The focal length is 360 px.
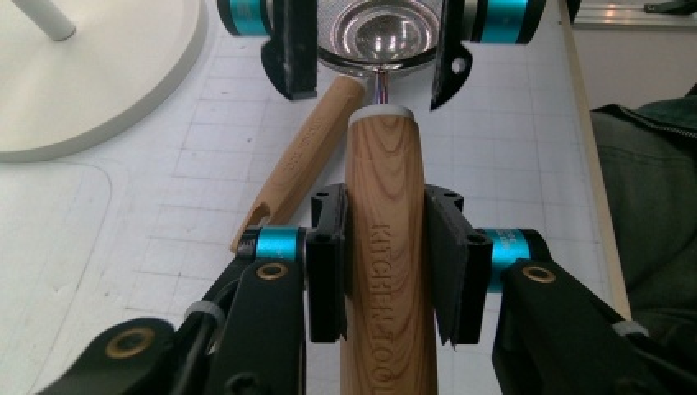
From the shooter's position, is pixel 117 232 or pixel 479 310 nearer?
pixel 479 310

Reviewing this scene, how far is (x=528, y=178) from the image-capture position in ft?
0.647

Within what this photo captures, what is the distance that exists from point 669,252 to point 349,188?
0.982 feet

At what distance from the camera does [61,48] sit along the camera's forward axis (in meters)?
0.256

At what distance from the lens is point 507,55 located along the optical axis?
0.772 feet

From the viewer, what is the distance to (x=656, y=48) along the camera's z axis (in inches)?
39.42

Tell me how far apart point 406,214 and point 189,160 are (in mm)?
180

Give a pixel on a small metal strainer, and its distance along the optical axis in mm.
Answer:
(378, 37), 235 mm

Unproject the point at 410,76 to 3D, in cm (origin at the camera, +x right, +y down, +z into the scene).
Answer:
(4.1, -7.8, 23.3)

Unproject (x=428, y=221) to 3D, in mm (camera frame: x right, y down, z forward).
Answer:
(19, 6, 84)

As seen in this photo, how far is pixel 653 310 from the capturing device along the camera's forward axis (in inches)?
10.07

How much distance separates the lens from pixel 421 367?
0.239ft

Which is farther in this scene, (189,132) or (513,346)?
(189,132)

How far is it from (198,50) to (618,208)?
0.336 m

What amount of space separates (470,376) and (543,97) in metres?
0.167

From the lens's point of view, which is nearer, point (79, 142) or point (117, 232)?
point (117, 232)

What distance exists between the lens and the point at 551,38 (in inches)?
9.38

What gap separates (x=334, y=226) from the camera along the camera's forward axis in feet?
0.236
